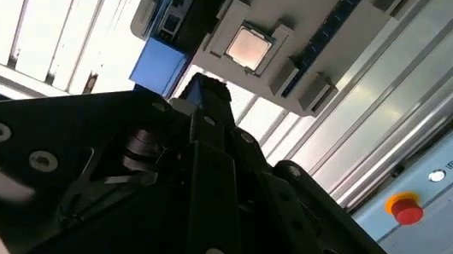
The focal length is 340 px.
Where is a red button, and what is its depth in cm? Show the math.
Pixel: (407, 212)
Endpoints: (407, 199), (407, 224)
Size in the image = 224 - 199 = 25 px
Actual size: about 2.9 cm
Depth = focal length * actual size / size in the image = 340 * 2.9 / 25 = 39.4 cm
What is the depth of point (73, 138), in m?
0.086
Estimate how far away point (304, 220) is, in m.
0.086
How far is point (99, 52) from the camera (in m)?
0.341
